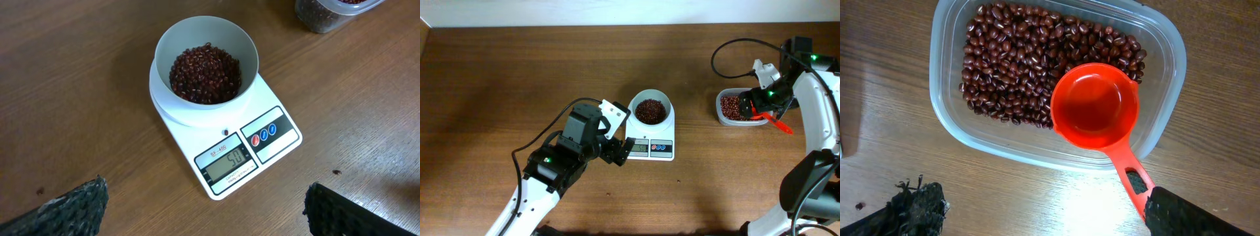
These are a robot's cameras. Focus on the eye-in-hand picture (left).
How far off is the bowl at (164, 45) from whoever took this picture?

10.0 in

alignment move for the bowl at (164, 45)?

2.2 in to the left, 1.5 in up

In 3D, how far are the fingertips from the scale at (255, 154)?

7.8 in

